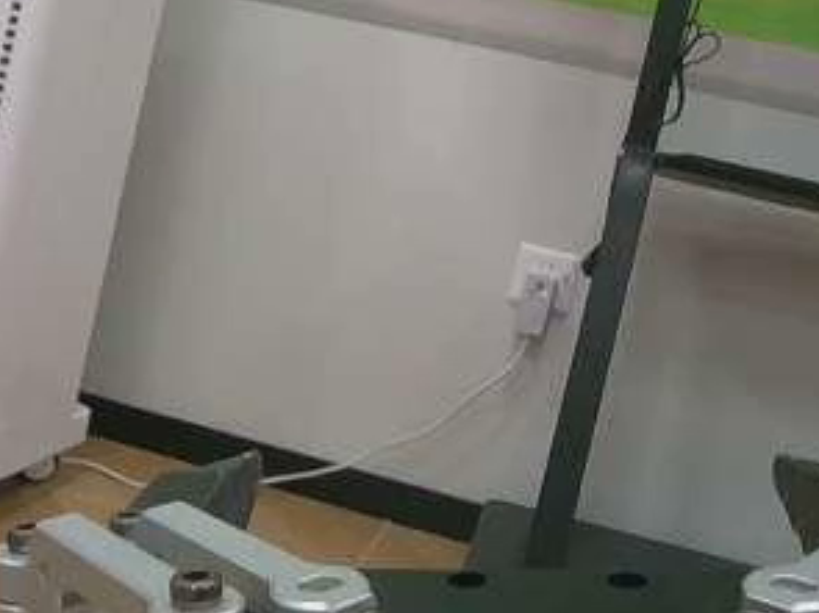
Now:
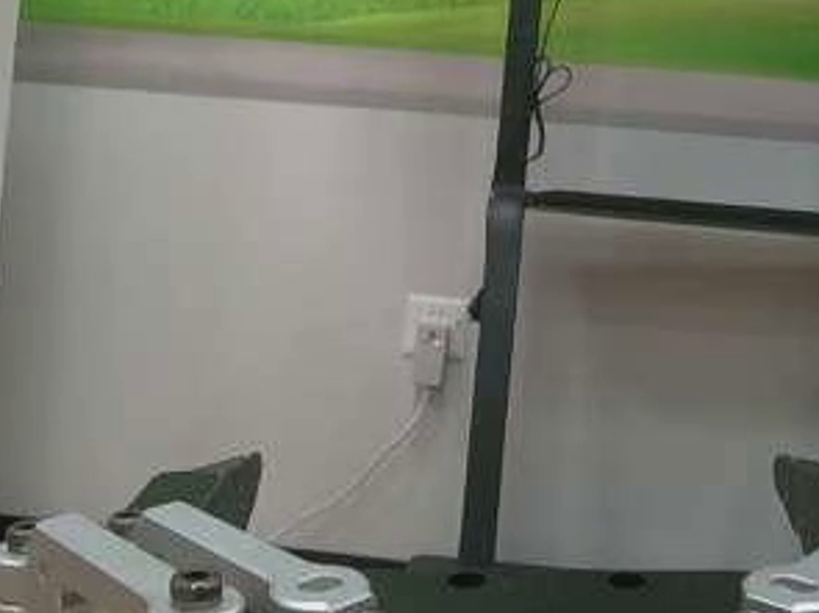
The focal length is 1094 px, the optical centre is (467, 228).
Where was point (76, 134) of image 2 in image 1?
[220, 42]
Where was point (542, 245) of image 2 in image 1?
[664, 214]
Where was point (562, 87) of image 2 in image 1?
[708, 54]
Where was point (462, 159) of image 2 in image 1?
[594, 116]
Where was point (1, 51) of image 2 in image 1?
out of view
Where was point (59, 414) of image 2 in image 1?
[168, 310]
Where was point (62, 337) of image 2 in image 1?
[180, 236]
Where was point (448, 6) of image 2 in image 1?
out of view
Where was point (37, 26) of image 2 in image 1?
out of view
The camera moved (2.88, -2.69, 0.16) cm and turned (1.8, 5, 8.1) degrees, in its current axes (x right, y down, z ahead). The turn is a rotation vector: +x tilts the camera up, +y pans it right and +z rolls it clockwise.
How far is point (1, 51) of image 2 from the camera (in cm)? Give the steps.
Match in image 1: out of view, so can't triangulate
Estimated depth ≈ 128.1 cm
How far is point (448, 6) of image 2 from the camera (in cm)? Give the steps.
Match in image 1: out of view, so can't triangulate
Estimated depth ≈ 153.0 cm
